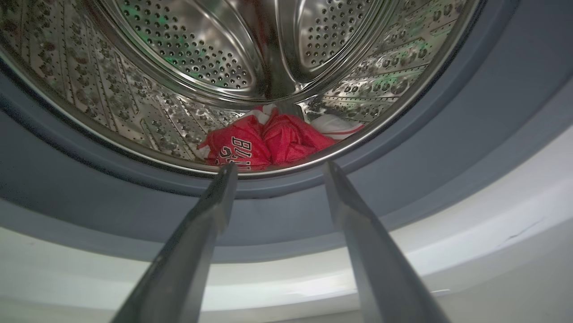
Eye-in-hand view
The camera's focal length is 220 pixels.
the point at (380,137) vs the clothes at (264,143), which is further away clothes at (264,143)
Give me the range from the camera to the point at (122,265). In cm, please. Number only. 17.9
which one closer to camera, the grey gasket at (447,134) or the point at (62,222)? point at (62,222)
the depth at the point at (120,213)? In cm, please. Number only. 14.8
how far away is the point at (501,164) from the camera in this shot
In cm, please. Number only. 11.7
